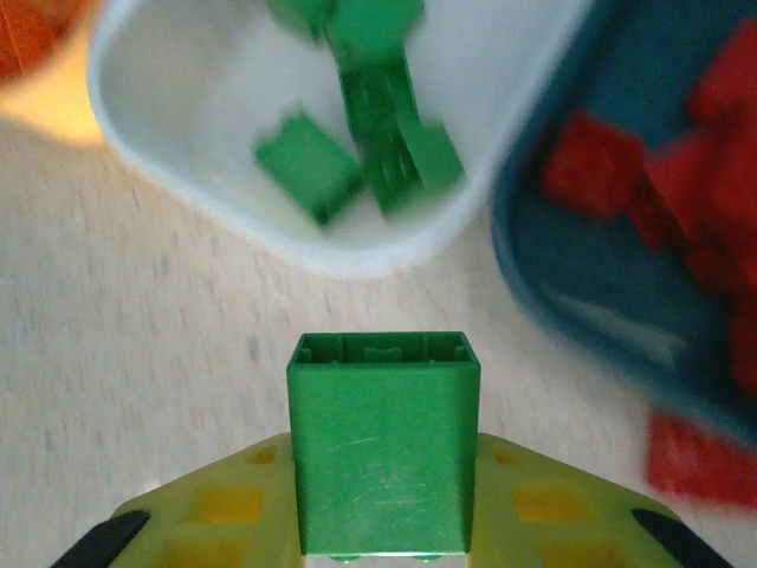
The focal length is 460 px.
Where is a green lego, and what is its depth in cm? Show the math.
Location: (385, 473)
Endpoints: (292, 447), (475, 444)
Apparent size = sqrt((475 - 292)^2 + (447 - 444)^2) = 183 px
True size ≈ 3.1 cm
Depth = focal length * true size / apparent size = 460 * 3.1 / 183 = 7.8 cm
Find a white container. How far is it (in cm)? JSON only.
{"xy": [195, 77], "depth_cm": 22.5}
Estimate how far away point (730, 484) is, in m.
0.173
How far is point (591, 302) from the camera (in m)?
0.204
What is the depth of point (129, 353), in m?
0.230
